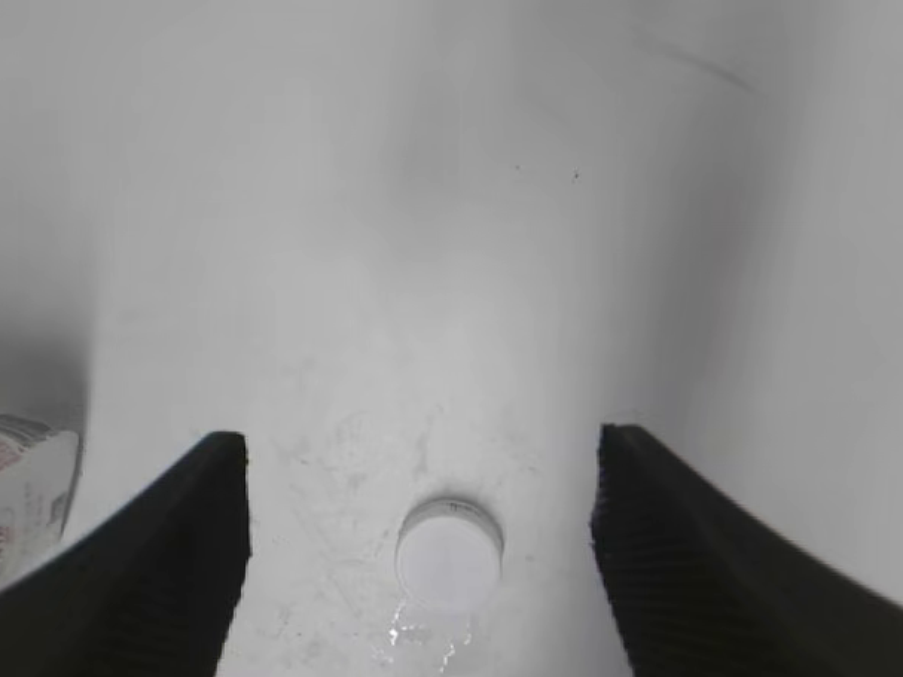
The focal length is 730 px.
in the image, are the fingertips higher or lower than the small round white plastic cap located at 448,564 higher
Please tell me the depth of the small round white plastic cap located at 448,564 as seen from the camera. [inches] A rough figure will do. 10 in
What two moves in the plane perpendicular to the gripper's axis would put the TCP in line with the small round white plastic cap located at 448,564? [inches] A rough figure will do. 0 in to the right, 5 in down
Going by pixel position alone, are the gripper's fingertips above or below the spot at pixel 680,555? above
